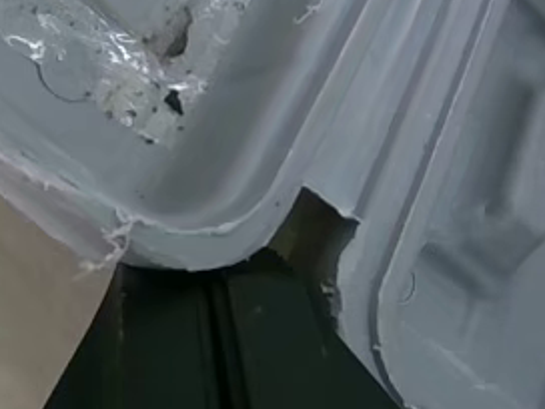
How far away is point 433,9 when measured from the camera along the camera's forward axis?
111 millimetres

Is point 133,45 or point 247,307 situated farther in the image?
point 133,45

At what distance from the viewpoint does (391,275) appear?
9.3cm

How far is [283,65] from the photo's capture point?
0.098 m

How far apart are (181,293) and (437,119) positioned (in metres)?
0.047

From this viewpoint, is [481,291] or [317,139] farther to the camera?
[481,291]

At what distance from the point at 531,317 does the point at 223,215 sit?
0.221 feet

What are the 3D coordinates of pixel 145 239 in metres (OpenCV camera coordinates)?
(-0.012, 0.003, 0.073)

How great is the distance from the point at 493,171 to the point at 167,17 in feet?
0.182

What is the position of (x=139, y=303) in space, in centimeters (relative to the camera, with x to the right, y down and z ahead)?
(-1.3, 0.9, 7.3)

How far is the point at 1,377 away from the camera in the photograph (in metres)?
0.094

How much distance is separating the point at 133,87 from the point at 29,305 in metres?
0.031

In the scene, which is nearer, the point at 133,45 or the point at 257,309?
the point at 257,309

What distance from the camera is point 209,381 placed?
0.065m

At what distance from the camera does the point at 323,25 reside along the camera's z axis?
10.2 centimetres

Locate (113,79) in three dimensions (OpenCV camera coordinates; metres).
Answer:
(-0.021, -0.016, 0.101)

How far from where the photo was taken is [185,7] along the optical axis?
0.110 metres

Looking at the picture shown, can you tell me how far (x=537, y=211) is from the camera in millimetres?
126

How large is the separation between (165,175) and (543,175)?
0.209ft

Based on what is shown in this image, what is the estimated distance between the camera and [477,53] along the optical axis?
0.114 m

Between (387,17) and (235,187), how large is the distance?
0.036 m
